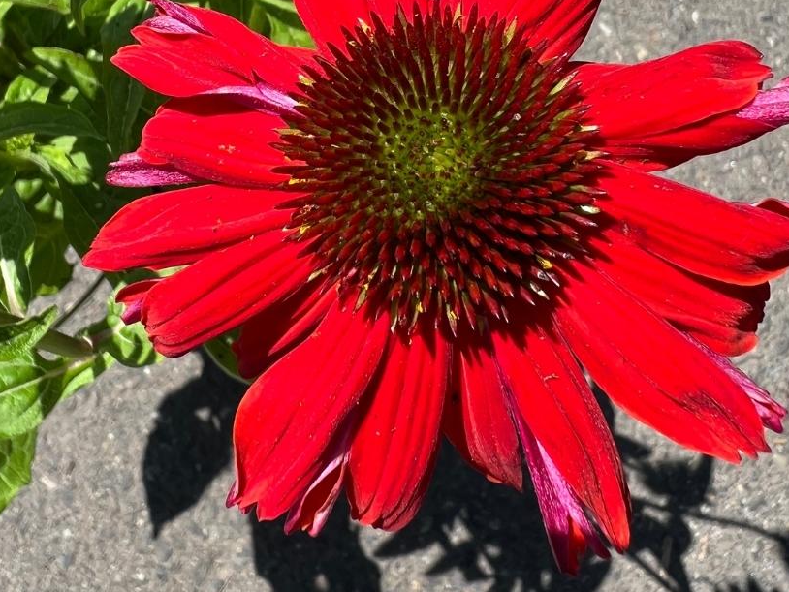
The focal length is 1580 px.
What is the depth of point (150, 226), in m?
0.19
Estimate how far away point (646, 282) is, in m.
0.20
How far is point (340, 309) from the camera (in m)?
0.20
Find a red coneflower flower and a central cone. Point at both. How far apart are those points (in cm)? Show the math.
Red coneflower flower: pixel (453, 212), depth ≈ 19.4 cm
Central cone: pixel (438, 167), depth ≈ 19.4 cm
Offset in the image plane ≈ 0.6 cm
Depth offset = 19.4 - 19.4 = 0.0 cm
Straight-line distance = √(offset in the image plane² + depth offset²) = √(0.6² + 0.0²) = 0.6 cm
